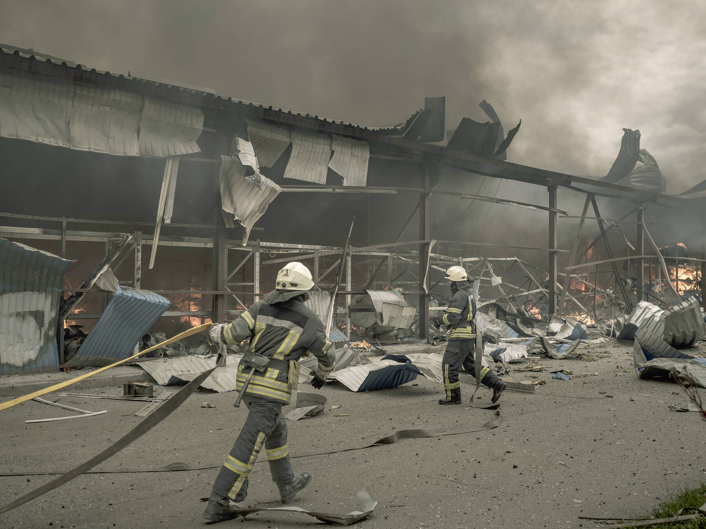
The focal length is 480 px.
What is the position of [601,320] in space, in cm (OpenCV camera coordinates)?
(895, 201, 1728)

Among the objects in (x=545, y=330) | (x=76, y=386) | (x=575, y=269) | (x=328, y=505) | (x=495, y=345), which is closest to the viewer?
(x=328, y=505)

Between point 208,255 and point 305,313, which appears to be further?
point 208,255

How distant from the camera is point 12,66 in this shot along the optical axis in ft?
22.2

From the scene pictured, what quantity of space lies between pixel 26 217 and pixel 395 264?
1004 cm

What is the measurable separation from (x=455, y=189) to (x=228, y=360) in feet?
37.1

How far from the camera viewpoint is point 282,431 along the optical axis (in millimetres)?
3212

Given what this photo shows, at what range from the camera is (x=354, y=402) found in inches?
252

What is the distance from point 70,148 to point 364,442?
635 centimetres

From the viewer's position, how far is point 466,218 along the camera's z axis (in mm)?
17683

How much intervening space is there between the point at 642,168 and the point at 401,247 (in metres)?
13.8

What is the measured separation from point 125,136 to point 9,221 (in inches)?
212

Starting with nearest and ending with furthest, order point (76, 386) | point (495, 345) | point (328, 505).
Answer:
point (328, 505) < point (76, 386) < point (495, 345)

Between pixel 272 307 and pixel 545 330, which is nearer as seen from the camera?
pixel 272 307

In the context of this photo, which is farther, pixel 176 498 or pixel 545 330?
pixel 545 330

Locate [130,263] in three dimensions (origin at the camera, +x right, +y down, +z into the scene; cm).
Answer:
(-616, -2, 1312)

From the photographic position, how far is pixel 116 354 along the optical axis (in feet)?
24.8

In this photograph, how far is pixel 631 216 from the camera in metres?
22.4

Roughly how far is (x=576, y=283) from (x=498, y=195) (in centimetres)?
640

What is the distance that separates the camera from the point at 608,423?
5.24 m

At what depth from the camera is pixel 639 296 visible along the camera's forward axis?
56.4 ft

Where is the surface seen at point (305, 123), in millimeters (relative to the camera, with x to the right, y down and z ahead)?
(-942, -2787, 9420)

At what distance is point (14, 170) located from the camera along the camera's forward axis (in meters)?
10.5
